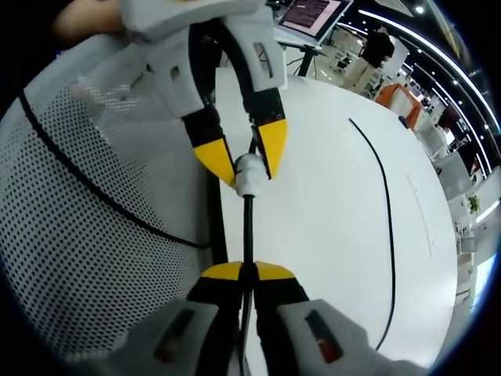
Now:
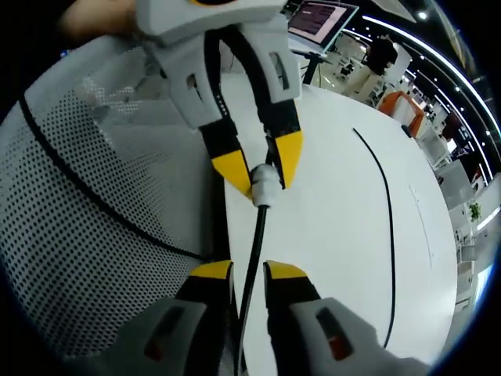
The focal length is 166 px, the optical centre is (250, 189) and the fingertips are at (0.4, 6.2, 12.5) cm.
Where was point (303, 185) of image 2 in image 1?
[293, 176]
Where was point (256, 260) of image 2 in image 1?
[250, 254]
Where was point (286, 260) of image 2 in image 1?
[275, 259]
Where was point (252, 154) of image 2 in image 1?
[241, 146]
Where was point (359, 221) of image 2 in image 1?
[355, 211]
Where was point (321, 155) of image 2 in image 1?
[315, 145]
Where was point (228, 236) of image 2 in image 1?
[223, 226]
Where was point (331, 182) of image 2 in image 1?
[325, 172]
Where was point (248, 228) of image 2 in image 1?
[239, 218]
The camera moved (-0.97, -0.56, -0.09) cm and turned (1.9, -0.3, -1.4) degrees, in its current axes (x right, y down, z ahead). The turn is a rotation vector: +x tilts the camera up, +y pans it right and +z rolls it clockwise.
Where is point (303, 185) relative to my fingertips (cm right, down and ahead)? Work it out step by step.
Same point in image 1: (293, 176)
Lens distortion: small
Without the rotation = (293, 176) rotated by (-1.9, 0.3, 1.4) degrees = (294, 183)
Parallax in x = 294 - 303 = -9 px, too small to triangulate
Depth ≈ 26.4 cm
Right of the camera ≈ 8.7 cm
Down from the camera ≈ -0.8 cm
Offset = (right, down, depth) - fingertips = (8.7, -0.8, 26.4) - (0.4, 6.2, 12.5) = (8.3, -7.0, 13.9) cm
If I closed now, would that point be between the fingertips? no
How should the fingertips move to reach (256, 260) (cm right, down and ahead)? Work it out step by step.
Same point in image 1: (250, 254)
Lens distortion: too large to triangulate
Depth ≈ 10.6 cm
Right of the camera ≈ 0.4 cm
Down from the camera ≈ 4.9 cm
Offset = (right, down, depth) - fingertips = (0.4, 4.9, 10.6) - (0.4, 6.2, 12.5) = (0.0, -1.3, -1.9) cm
If I closed now, would that point be between the fingertips? maybe
